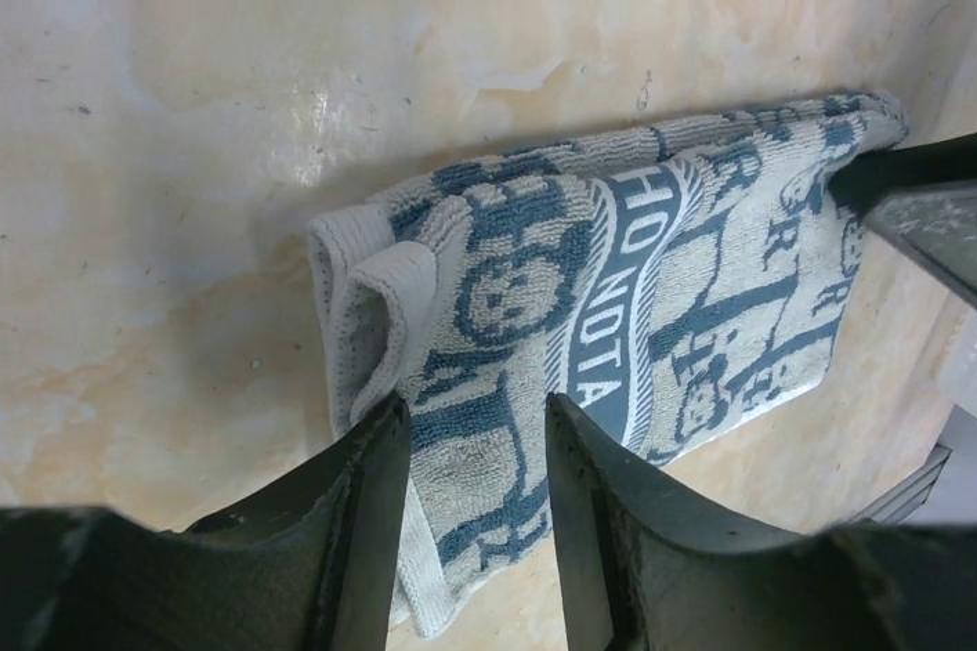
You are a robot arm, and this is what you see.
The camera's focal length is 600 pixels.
<question>Is the cloth at (617,268) on the gripper's line, within 2 cm?
A: No
B: Yes</question>
<answer>A</answer>
<question>How far does the arm still need to advance before the fingertips are even with the cloth at (617,268)?
A: 5.9 cm
B: 9.7 cm
C: 3.6 cm</question>
<answer>C</answer>
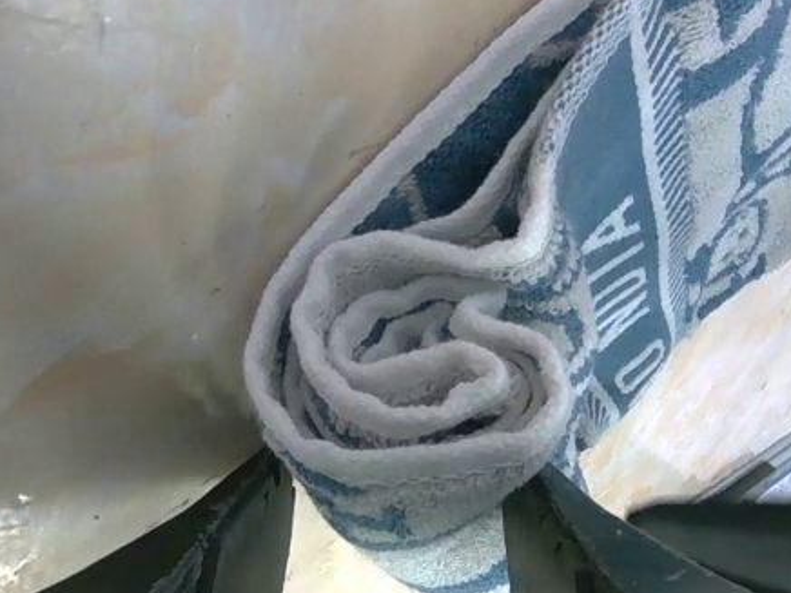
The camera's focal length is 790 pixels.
<question>Is the cloth at (624,165) on the gripper's line, within 2.6 cm?
A: No
B: Yes</question>
<answer>A</answer>
<question>How far does the arm still need to advance before the fingertips are even with the cloth at (624,165)?
A: 4.2 cm
B: 1.6 cm
C: 2.6 cm</question>
<answer>A</answer>
